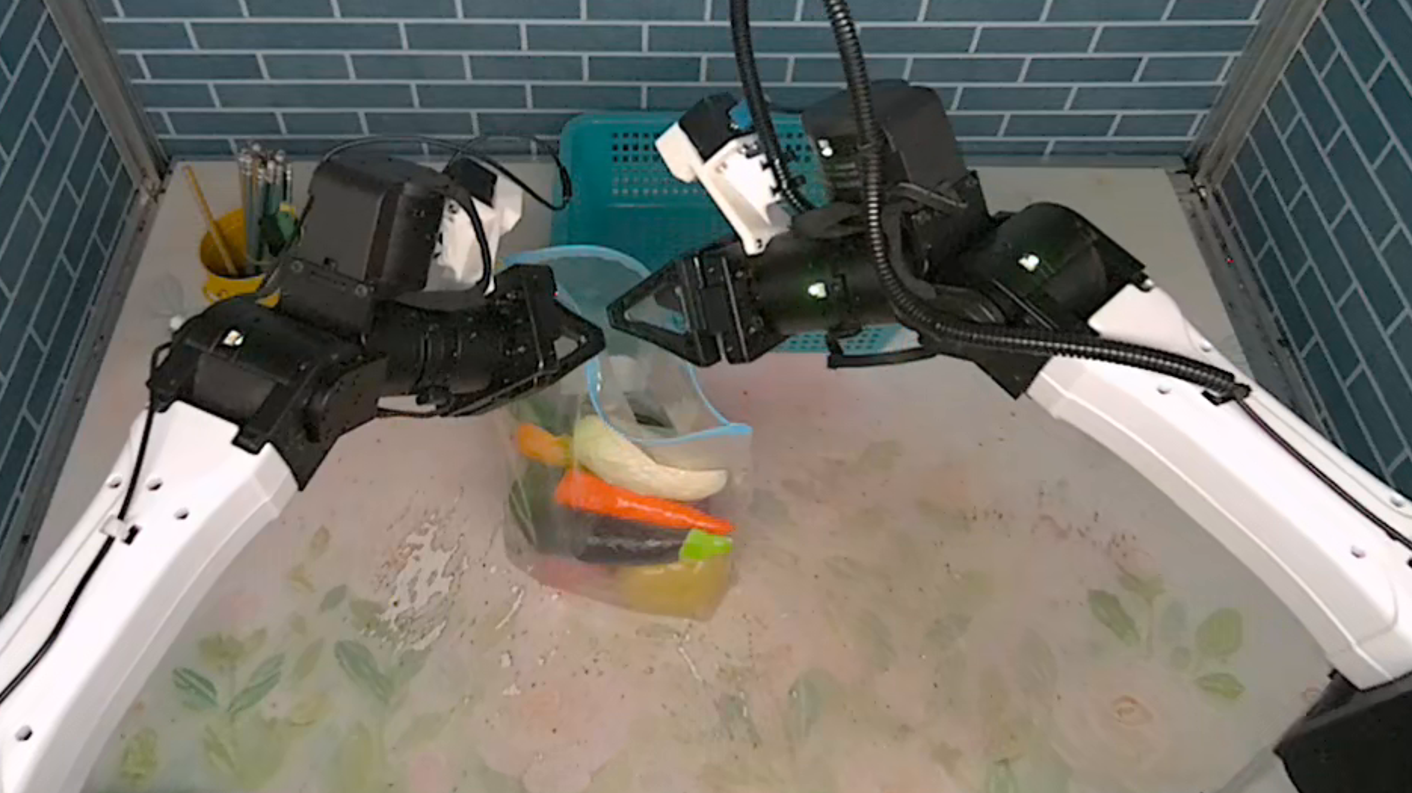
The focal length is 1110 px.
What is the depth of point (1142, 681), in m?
0.889
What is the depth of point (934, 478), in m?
0.984
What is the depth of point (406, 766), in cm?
83.8
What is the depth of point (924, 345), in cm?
52.9
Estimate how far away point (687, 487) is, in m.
0.866
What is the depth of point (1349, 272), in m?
1.039
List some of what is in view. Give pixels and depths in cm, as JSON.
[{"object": "orange toy carrot", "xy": [601, 497], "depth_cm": 87.2}, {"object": "yellow toy potato", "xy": [693, 588], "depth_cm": 88.5}]
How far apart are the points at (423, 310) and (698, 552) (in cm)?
35.3
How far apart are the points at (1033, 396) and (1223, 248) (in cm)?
84.7
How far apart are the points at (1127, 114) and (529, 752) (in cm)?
91.2
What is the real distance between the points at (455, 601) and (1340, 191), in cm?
89.7
